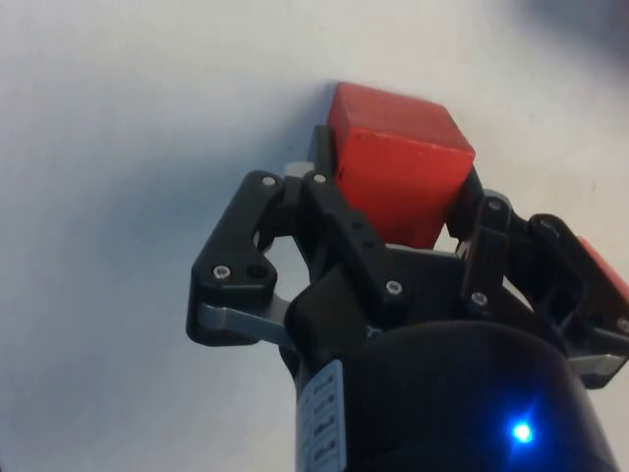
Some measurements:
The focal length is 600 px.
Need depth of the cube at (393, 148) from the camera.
The camera is 21.9 centimetres from the cube at (393, 148).
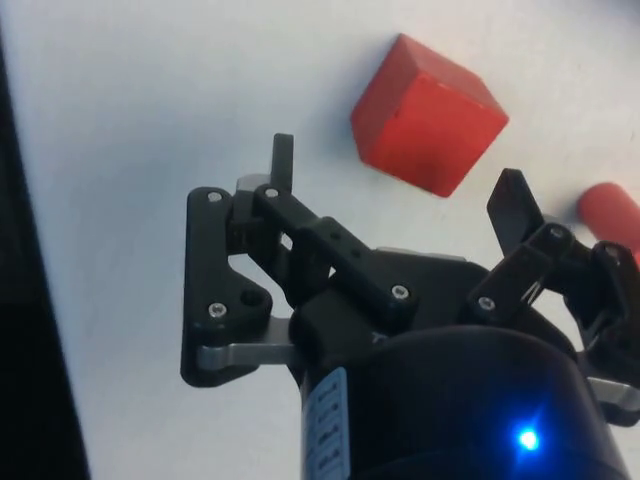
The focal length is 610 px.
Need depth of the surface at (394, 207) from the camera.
The camera is 35.5 centimetres from the surface at (394, 207).
